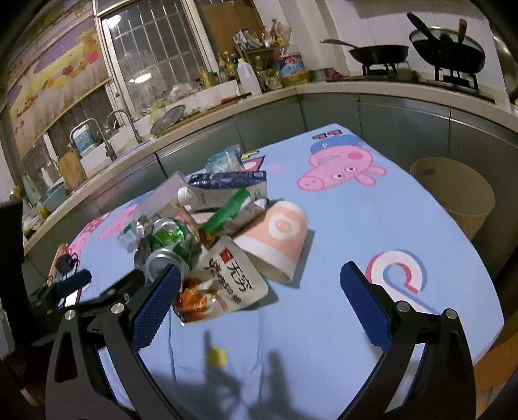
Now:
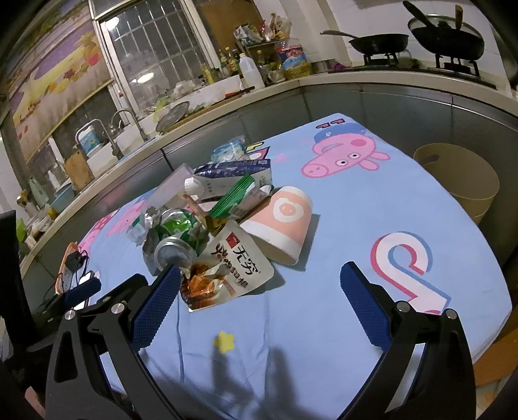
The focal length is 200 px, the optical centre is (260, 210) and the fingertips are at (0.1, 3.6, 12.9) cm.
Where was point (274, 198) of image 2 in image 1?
[269, 214]
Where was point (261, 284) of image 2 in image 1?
[255, 300]
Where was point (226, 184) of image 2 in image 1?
[221, 197]
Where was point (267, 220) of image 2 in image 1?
[262, 236]
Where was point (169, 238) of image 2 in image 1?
[161, 250]
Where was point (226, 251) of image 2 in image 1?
[219, 266]
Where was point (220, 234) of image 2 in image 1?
[213, 248]
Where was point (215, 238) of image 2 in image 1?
[208, 252]
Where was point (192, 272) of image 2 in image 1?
[184, 285]
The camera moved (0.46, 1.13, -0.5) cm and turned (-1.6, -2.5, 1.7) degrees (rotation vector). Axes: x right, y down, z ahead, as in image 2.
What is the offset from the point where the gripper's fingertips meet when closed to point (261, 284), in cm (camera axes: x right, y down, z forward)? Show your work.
In image 1: (255, 300)
Lens distortion: small
With the camera's turn undone = (255, 300) rotated by (1.6, 2.5, -1.7) degrees = (266, 293)
Parallax in y = 293 - 284 = 9 px, too small to triangulate
Estimated depth: about 20.3 cm
Right of the camera: about 0.0 cm
Down from the camera: about 7.8 cm
From the fingertips = (right, down, depth) - fingertips = (0.0, 7.8, 20.3) - (0.1, 3.6, 12.9) = (-0.1, 4.2, 7.4) cm
Between the fingers? no
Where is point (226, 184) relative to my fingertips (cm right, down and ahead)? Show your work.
In image 1: (221, 197)
Lens distortion: small
With the camera's turn undone = (221, 197) rotated by (1.6, 2.5, -1.7) degrees = (229, 193)
Parallax in y = 193 - 184 = 9 px, too small to triangulate
Estimated depth: about 28.7 cm
Right of the camera = (x - centre x) * depth / focal length = (226 - 260) * 28.7 / 200 = -4.9 cm
Down from the camera = (y - centre y) * depth / focal length = (184 - 210) * 28.7 / 200 = -3.7 cm
From the fingertips = (right, down, depth) - fingertips = (-4.9, -3.7, 28.7) - (0.1, 3.6, 12.9) = (-5.0, -7.3, 15.8) cm
Between the fingers? no
